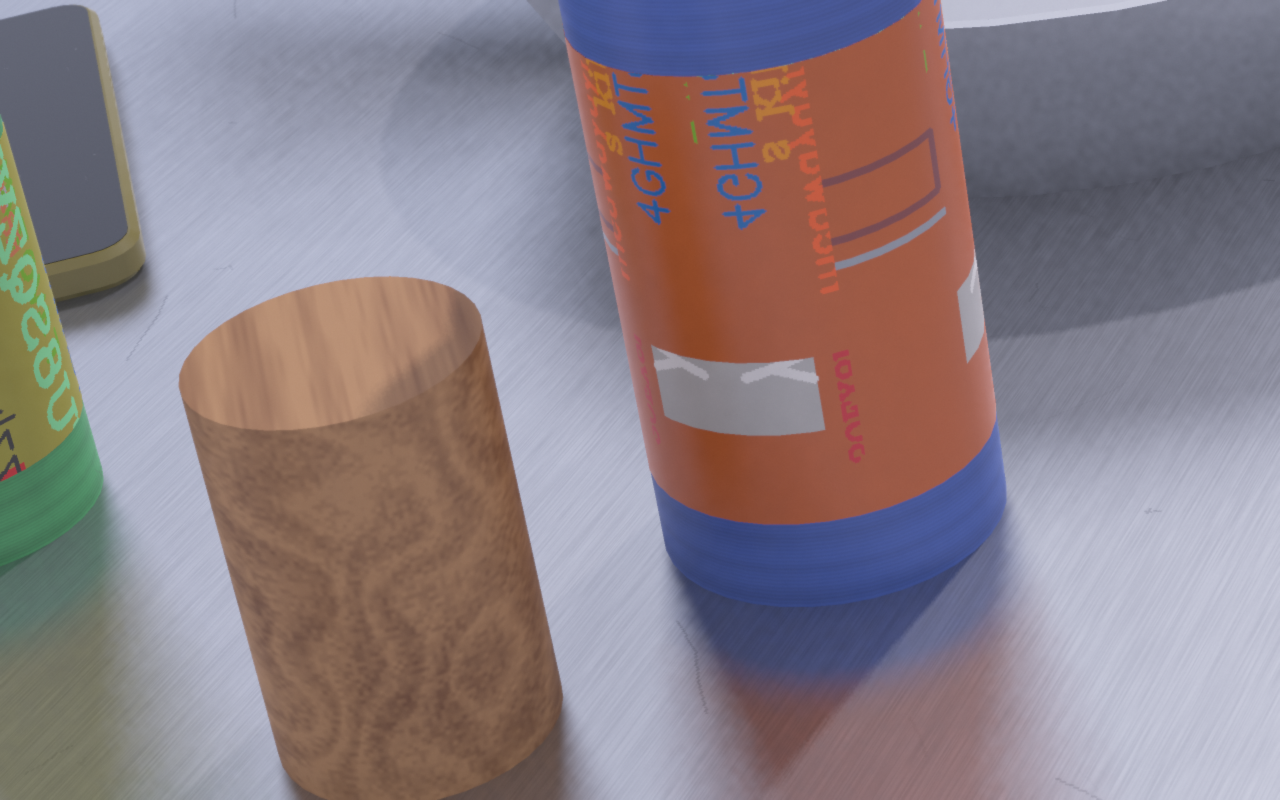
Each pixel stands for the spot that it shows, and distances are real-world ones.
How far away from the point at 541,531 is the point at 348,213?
0.138 metres

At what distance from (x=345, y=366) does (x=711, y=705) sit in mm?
76

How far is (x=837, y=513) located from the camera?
50.4cm

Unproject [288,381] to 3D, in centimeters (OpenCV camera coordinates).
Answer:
(-4.9, -0.3, 46.8)

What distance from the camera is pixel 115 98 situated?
730 mm

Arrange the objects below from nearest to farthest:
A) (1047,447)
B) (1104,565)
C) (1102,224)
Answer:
(1104,565) → (1047,447) → (1102,224)

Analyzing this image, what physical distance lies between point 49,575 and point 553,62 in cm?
19.9

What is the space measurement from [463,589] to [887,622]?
2.76 inches

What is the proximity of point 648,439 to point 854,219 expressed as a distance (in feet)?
0.186

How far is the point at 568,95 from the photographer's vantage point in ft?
2.283

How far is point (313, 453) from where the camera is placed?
0.457m

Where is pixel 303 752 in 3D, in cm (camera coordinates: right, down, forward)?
(-4.9, 5.1, 48.8)

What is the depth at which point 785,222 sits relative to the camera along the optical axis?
1.576ft

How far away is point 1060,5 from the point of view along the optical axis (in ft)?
2.241

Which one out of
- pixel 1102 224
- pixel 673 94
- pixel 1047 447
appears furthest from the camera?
pixel 1102 224

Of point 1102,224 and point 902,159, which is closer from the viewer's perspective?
point 902,159

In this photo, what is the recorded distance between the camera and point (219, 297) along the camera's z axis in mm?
641

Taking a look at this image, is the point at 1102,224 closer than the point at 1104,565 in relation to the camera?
No

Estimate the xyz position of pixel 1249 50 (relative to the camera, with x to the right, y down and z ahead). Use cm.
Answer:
(10.7, -6.1, 59.2)

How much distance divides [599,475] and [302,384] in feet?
0.332

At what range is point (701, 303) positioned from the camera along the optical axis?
19.31 inches

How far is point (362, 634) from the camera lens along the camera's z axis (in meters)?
0.471
